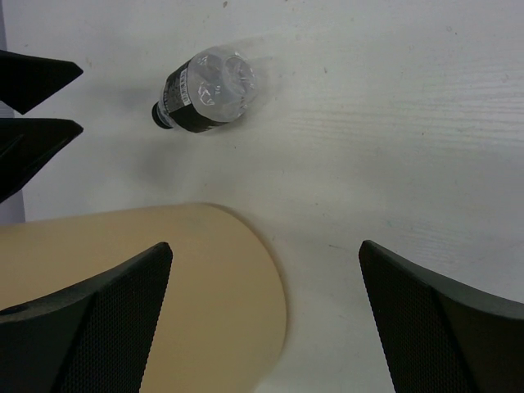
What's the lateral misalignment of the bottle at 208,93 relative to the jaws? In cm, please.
left 4.7 cm
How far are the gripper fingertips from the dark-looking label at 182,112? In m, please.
about 0.183 m
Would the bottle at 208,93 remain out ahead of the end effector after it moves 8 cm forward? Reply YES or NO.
YES
